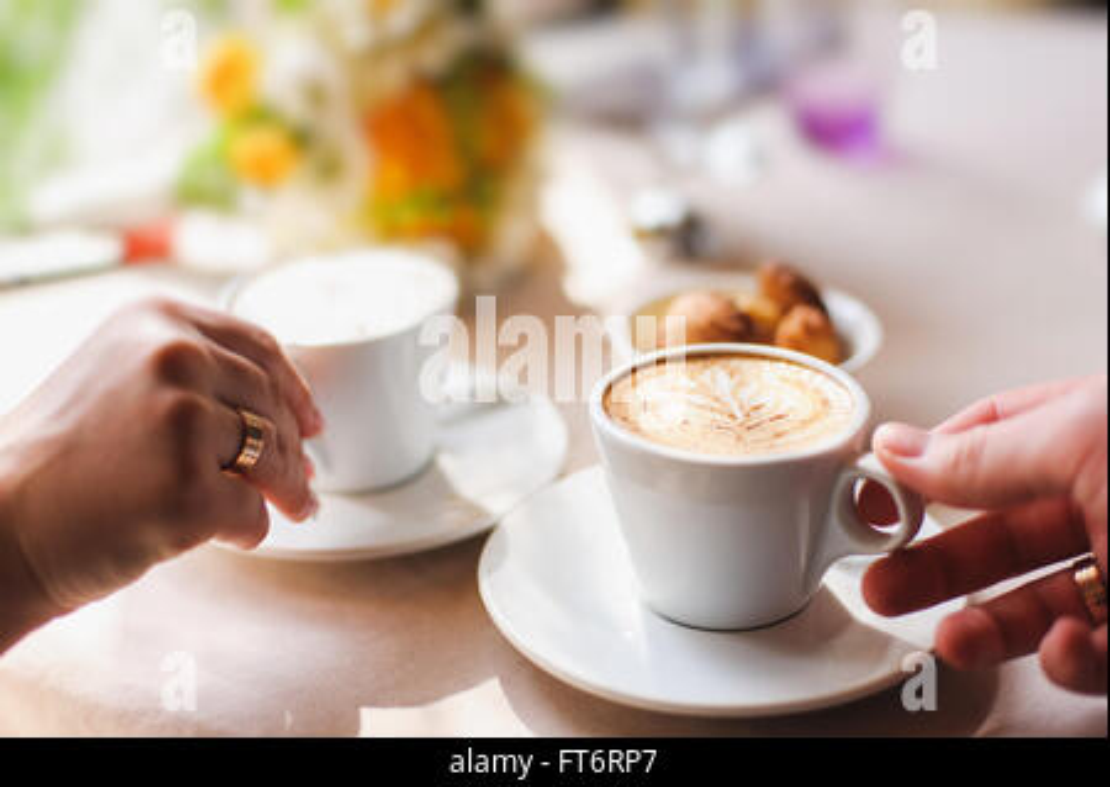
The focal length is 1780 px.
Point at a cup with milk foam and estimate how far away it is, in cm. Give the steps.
Location: (358, 356)
Opposite edges: (336, 255), (388, 484)
Size in the image = √((388 - 336)² + (484 - 255)²) = 235 px
Real size ≈ 9.0 cm
Distance = focal length · real size / size in the image = 1780 · 9.0 / 235 = 68.2 cm
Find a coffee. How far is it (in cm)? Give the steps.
Location: (731, 405)
Opposite edges: (605, 400), (854, 410)
Size in the image = √((854 - 605)² + (410 - 400)²) = 249 px
Real size ≈ 8.3 cm
Distance = focal length · real size / size in the image = 1780 · 8.3 / 249 = 59.3 cm
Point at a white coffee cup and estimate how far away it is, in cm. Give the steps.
Location: (743, 511)
Opposite edges: (615, 506), (921, 516)
Size in the image = √((921 - 615)² + (516 - 506)²) = 306 px
Real size ≈ 9.8 cm
Distance = focal length · real size / size in the image = 1780 · 9.8 / 306 = 57.0 cm
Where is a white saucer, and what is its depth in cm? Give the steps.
Location: (657, 655)
Opposite edges: (479, 571), (908, 674)
Size in the image = √((908 - 479)² + (674 - 571)²) = 441 px
Real size ≈ 14.3 cm
Distance = focal length · real size / size in the image = 1780 · 14.3 / 441 = 57.7 cm
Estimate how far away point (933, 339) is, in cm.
79.2
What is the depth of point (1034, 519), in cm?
58.8
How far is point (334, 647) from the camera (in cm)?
60.5
